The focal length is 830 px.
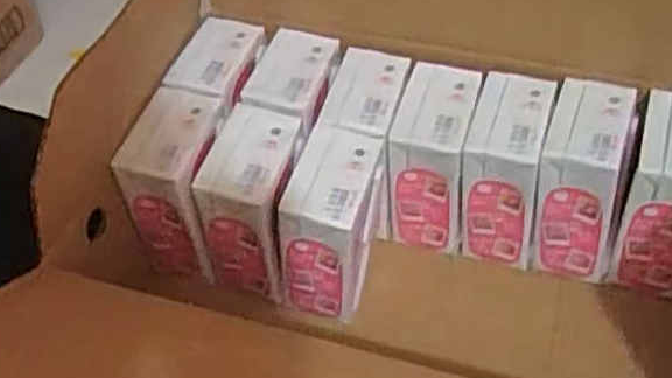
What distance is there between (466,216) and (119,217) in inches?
8.07

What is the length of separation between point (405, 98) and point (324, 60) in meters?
0.058

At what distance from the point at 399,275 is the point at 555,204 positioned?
12.2 centimetres

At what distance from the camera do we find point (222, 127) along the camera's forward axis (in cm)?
47.8

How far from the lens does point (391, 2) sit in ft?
1.611

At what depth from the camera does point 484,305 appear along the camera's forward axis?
1.768 ft

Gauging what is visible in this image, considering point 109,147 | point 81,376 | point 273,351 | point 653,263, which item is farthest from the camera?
point 653,263

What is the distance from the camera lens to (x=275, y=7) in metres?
0.515

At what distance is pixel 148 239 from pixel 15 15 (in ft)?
2.421

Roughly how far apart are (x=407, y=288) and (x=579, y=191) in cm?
14.1

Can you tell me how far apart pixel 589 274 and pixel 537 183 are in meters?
0.083

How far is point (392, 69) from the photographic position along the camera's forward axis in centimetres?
49.9

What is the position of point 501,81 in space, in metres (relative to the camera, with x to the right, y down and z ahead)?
(0.098, -0.064, 0.491)

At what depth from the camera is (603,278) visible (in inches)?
20.05

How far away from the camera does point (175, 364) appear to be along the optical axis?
0.343 m

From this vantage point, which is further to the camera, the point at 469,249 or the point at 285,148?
the point at 469,249

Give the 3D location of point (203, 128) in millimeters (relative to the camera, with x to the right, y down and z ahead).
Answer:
(-76, -35, 478)

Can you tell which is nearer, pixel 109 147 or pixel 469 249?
pixel 109 147

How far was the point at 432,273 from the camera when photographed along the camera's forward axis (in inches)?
21.47

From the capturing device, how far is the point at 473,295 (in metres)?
0.540

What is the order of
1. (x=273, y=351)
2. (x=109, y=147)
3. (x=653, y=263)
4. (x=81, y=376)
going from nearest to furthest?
1. (x=81, y=376)
2. (x=273, y=351)
3. (x=109, y=147)
4. (x=653, y=263)

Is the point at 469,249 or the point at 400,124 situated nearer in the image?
the point at 400,124

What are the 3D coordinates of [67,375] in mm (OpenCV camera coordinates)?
(-104, 72, 325)
